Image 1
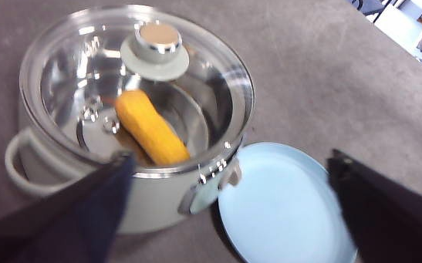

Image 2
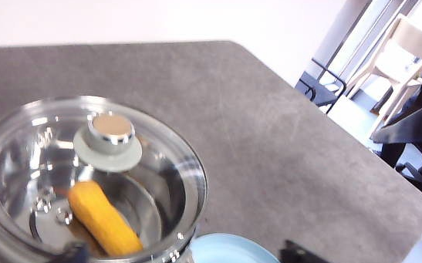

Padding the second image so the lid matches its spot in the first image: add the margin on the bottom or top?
Bottom
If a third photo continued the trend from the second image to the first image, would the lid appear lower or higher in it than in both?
Higher
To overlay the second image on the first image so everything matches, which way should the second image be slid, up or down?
Up
